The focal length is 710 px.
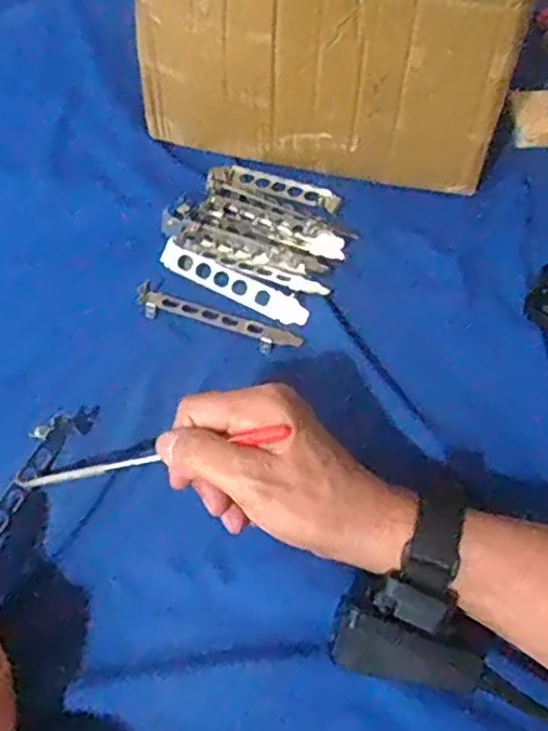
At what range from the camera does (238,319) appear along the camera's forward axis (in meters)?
0.510

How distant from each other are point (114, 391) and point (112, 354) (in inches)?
1.18

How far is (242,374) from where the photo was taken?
489 millimetres

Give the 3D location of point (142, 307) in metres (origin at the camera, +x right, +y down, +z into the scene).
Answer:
(-0.096, -0.043, 0.513)

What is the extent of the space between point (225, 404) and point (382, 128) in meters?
0.287

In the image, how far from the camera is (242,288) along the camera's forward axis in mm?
521

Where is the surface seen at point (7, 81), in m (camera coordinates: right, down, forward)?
(-0.262, -0.278, 0.670)

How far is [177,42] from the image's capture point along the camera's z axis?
0.515m

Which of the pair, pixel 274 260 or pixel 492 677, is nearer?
pixel 492 677

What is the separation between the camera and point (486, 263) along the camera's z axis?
55.1 cm

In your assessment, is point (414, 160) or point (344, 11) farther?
point (414, 160)

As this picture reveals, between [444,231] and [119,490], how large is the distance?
0.322m

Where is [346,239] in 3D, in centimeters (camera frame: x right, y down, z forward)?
(5.7, -10.0, 55.1)

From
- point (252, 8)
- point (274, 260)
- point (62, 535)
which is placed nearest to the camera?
point (62, 535)

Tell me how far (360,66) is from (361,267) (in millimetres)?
150

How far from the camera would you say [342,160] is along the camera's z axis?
1.917 feet

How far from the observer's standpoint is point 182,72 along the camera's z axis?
538 millimetres

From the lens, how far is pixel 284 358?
0.493m

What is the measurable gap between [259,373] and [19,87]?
404 mm

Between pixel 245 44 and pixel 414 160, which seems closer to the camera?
pixel 245 44

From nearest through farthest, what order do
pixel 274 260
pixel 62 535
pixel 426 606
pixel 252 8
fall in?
pixel 426 606 < pixel 62 535 < pixel 252 8 < pixel 274 260

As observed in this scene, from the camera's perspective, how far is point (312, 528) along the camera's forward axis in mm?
358

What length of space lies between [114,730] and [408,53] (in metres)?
0.450
